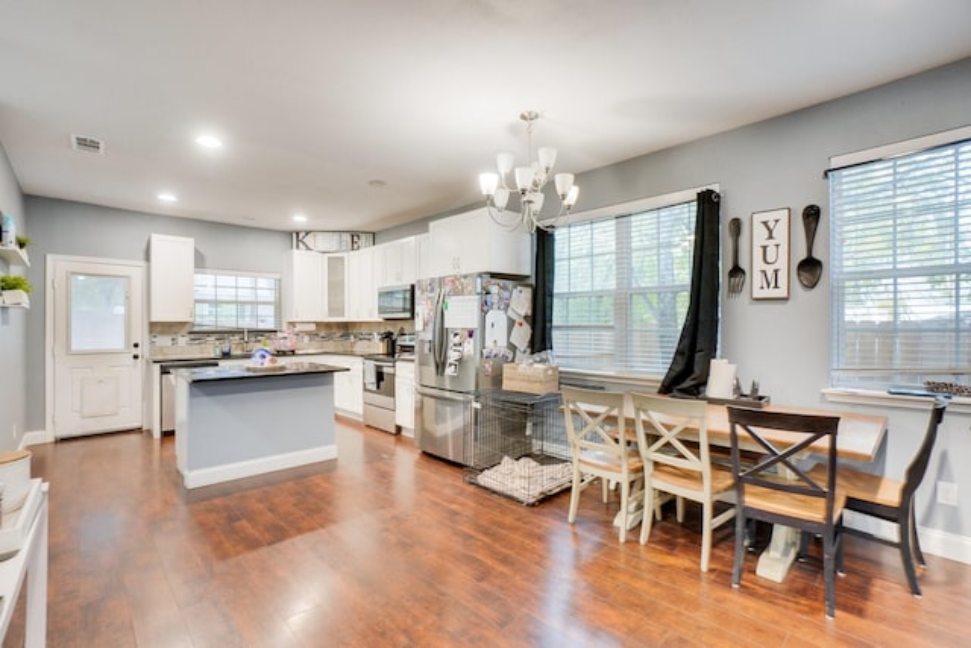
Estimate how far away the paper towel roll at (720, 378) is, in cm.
318.2
